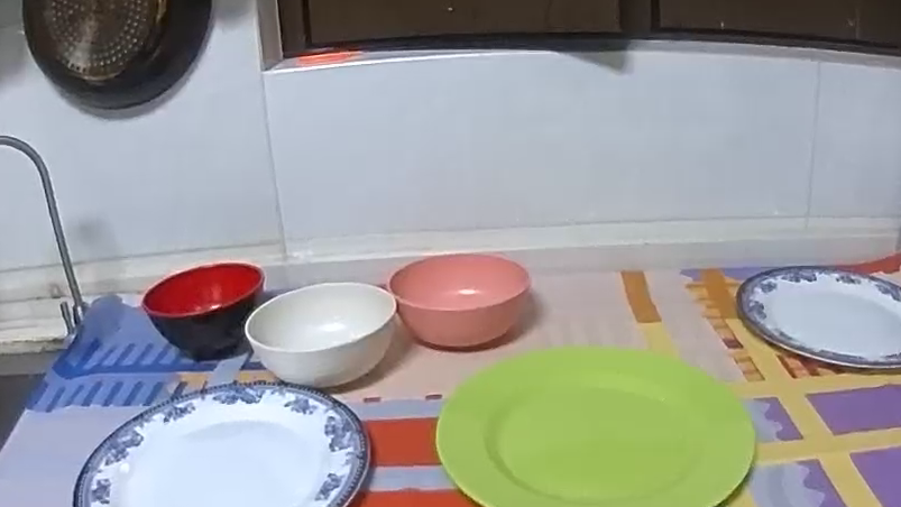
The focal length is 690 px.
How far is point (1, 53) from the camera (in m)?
0.592
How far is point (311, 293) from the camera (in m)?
0.618
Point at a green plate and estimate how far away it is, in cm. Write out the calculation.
Pixel: (596, 442)
Opposite edges: (434, 444), (756, 444)
Size in the image = 756 - 434 = 322 px
Physical size ≈ 22.0 cm
Distance from the camera = focal length × physical size / size in the image = 690 × 22.0 / 322 = 47.1 cm
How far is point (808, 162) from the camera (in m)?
0.709
